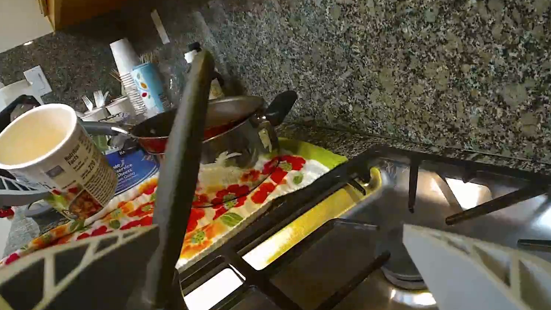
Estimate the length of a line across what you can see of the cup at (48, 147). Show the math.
Actual span ≈ 12.1 cm
Opposite edges: (11, 121), (114, 193)
Apparent span = √((114 - 11)² + (193 - 121)²) = 126 px
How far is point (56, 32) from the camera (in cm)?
139.8
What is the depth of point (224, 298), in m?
0.306
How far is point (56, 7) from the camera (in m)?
1.006
